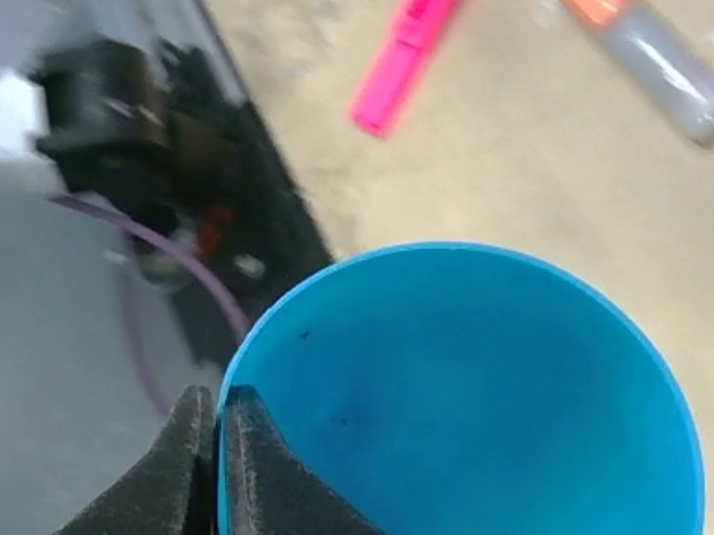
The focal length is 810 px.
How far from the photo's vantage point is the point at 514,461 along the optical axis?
17.6cm

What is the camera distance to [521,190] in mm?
448

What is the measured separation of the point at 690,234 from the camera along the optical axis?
1.307 ft

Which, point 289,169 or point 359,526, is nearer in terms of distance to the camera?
point 359,526

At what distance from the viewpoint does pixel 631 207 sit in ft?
1.362

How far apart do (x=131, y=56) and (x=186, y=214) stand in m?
0.122

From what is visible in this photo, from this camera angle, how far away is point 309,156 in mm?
535

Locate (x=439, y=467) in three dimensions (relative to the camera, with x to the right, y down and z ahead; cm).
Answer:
(1.8, 4.4, 18.2)

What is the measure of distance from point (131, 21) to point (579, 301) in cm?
59.3

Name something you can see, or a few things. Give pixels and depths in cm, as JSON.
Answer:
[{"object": "bowl", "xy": [484, 396], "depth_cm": 17.4}]

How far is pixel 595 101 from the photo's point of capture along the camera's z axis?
432mm

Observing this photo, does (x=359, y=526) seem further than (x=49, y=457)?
No

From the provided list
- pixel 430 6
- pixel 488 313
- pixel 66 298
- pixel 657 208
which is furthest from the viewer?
pixel 66 298

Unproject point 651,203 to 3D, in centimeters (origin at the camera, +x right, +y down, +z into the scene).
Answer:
(13.7, -3.0, 41.0)

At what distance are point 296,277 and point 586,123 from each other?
0.191 meters

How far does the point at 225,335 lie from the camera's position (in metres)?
0.546

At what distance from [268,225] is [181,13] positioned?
0.670ft

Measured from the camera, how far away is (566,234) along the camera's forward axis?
0.431 m
